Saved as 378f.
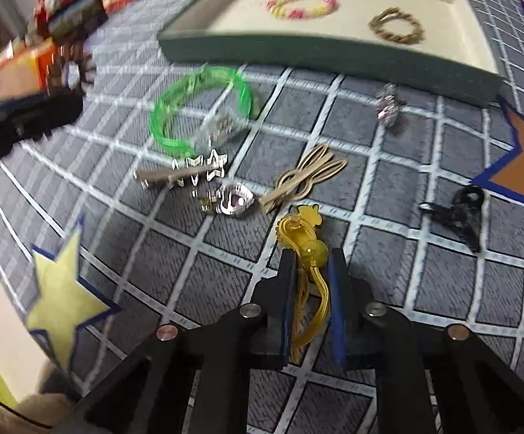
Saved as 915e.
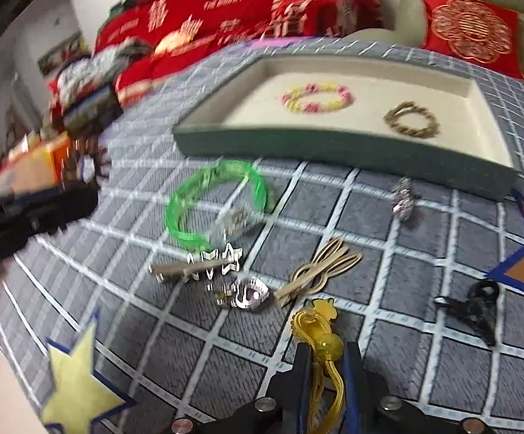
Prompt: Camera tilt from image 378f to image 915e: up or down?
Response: up

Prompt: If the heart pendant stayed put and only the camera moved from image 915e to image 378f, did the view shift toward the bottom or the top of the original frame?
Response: the bottom

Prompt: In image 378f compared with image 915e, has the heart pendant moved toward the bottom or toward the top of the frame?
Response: toward the top

